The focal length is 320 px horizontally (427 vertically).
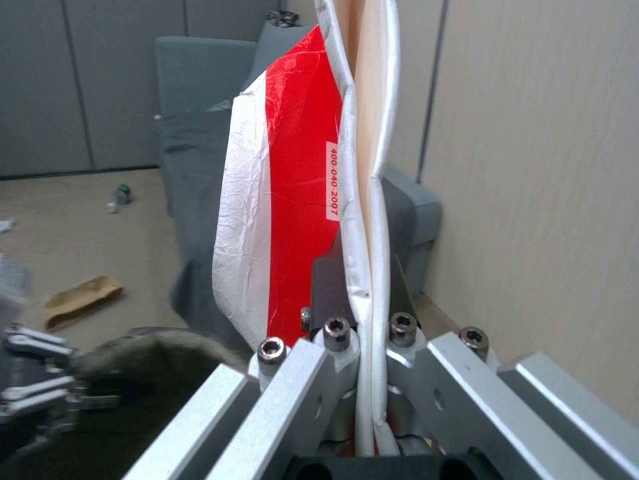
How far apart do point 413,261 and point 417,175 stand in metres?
0.211

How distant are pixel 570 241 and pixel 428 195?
41.8cm

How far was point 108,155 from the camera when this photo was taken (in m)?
1.754

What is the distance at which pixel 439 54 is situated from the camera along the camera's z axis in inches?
33.49

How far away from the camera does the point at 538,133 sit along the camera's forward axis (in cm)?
66.0

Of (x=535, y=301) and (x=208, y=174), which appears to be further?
(x=208, y=174)

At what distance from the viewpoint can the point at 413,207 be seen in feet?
3.200

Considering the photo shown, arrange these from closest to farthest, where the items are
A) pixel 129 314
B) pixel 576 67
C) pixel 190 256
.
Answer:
1. pixel 576 67
2. pixel 190 256
3. pixel 129 314

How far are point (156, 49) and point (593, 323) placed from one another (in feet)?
6.059

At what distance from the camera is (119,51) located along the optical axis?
1620mm

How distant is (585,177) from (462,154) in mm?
300

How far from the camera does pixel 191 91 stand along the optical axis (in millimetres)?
1682

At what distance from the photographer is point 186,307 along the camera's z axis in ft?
2.510

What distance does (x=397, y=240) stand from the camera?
99.2 centimetres

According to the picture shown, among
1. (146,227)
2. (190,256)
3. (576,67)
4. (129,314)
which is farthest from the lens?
(146,227)

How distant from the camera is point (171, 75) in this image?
1626 mm

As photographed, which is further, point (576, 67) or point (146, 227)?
point (146, 227)

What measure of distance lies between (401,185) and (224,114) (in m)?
0.941

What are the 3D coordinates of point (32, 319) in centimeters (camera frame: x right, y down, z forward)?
(-85.1, 17.4, 95.5)

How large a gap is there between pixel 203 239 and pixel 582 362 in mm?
861

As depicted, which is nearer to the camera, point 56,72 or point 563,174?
point 563,174

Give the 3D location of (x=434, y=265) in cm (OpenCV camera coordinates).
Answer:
(38.5, 6.3, 110.1)

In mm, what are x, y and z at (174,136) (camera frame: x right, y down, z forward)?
(-540, -288, 1192)
